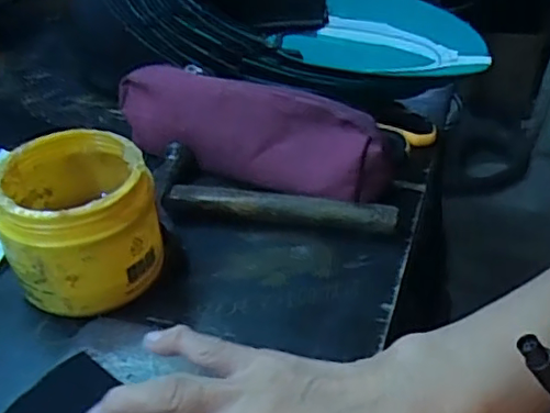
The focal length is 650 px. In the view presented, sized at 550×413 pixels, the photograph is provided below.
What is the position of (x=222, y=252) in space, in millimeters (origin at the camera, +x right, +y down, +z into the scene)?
(-37, 32, 460)

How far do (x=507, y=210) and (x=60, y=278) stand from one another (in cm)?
141.1

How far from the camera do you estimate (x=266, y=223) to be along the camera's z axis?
0.470 meters

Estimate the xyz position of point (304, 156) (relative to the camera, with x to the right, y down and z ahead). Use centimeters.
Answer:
(2.2, -3.7, 48.0)

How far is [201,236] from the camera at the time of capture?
46.7cm

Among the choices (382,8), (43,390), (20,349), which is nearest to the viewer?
(43,390)

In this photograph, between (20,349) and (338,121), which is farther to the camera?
(338,121)

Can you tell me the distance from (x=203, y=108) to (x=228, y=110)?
23 mm

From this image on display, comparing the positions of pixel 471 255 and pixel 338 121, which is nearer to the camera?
pixel 338 121

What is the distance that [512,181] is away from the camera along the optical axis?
5.463 feet

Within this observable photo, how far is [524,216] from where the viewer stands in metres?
1.608

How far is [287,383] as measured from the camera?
0.975 ft

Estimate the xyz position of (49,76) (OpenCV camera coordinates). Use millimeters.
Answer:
(-225, -130, 660)

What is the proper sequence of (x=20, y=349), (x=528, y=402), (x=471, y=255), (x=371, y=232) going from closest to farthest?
(x=528, y=402)
(x=20, y=349)
(x=371, y=232)
(x=471, y=255)

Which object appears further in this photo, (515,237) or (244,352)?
(515,237)

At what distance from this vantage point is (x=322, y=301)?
0.426m

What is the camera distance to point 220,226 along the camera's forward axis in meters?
0.473

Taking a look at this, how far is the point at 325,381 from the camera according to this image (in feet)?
0.981

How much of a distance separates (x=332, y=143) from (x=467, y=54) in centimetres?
19.4

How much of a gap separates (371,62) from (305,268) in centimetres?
26.6

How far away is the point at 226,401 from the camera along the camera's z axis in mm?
292

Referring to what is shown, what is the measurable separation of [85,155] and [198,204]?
86mm

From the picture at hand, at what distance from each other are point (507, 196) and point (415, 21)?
1132mm
